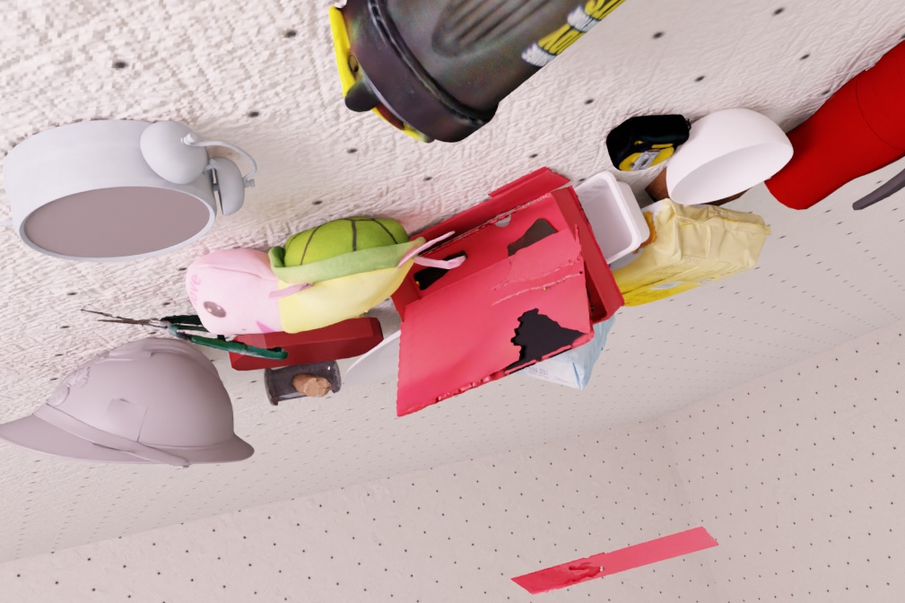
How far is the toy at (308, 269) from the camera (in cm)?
71.6
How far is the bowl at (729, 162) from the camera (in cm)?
74.5
